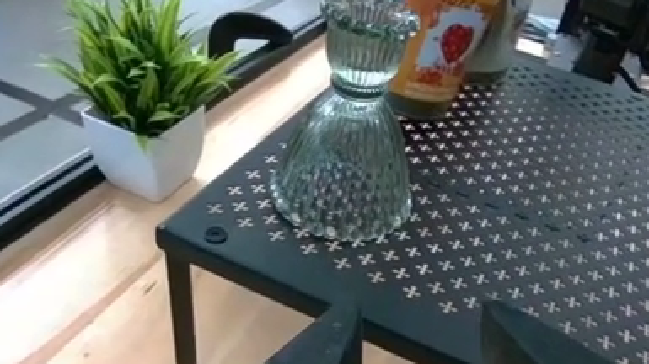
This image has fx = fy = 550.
<question>How far in front of the end effector tip, along its axis, is the small green potted plant at [147, 76], in metres? Tell me briefly.</question>
<answer>Estimated 0.286m.</answer>
<question>wrist cam says up or down from the tool axis for the small green potted plant at [147, 76]? Answer in a sentence.</question>
<answer>The answer is up.</answer>
<question>Looking at this frame, should the TCP go left to align with the small green potted plant at [147, 76]?</question>
<answer>yep</answer>
